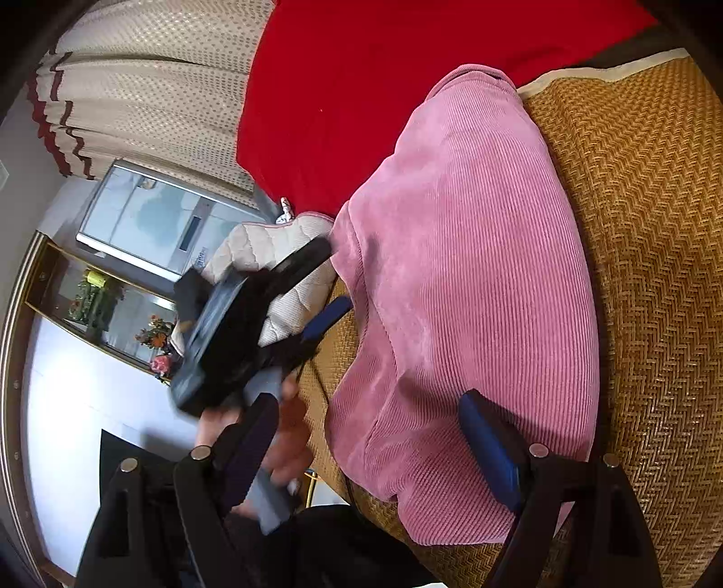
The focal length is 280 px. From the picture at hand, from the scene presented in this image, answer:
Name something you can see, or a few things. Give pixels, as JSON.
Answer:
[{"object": "woven mat", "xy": [655, 253]}]

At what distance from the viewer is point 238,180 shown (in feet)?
3.687

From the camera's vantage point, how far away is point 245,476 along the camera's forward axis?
0.073 metres

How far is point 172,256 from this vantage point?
44.41 inches

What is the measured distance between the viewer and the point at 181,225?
44.22 inches

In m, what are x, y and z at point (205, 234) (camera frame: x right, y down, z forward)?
(-0.779, -0.399, 1.163)

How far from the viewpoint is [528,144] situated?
11.8 cm

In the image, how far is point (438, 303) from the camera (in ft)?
0.454

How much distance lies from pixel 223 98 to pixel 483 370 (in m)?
1.111

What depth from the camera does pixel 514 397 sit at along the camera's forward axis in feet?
0.319

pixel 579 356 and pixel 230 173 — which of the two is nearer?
pixel 579 356

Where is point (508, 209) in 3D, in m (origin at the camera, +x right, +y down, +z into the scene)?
(0.068, -0.051, 0.114)

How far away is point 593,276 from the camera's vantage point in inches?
4.79

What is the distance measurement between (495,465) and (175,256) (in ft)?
4.871

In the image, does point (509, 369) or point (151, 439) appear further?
point (151, 439)

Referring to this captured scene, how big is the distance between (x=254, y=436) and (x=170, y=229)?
147.4 centimetres

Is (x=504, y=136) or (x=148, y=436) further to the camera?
(x=148, y=436)
